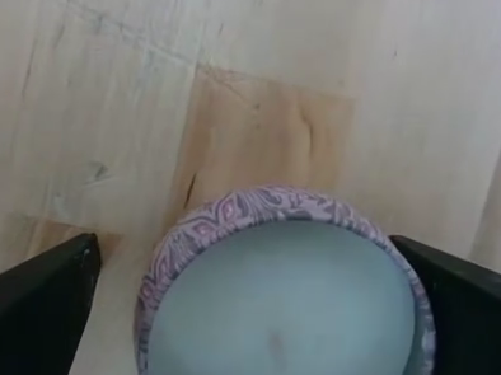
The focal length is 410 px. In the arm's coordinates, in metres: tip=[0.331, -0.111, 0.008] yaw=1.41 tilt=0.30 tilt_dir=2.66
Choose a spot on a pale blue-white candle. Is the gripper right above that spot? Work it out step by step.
Pale blue-white candle: at (280, 322)
Spot straight below the gripper: (244, 252)
Gap right in the picture: about 0.002 m
Gap up in the picture: about -0.009 m
Picture right, in the arm's axes = (cos(yaw), sin(yaw)) = (cos(1.41), sin(1.41)) = (0.160, 0.987)
Picture up, in the arm's axes = (-sin(yaw), cos(yaw)) = (-0.987, 0.160)
Move = gap right * picture right + gap up * picture up = 0.002 * (0.160, 0.987) + (-0.009) * (-0.987, 0.160) = (0.009, 0.001) m
Target = tip + move = (0.331, -0.111) + (0.009, 0.001) = (0.340, -0.110) m
Distance to move = sqrt(0.009^2 + 0.001^2) = 0.009 m
Lined up (within 0.02 m)? 0.009 < 0.02, so yes
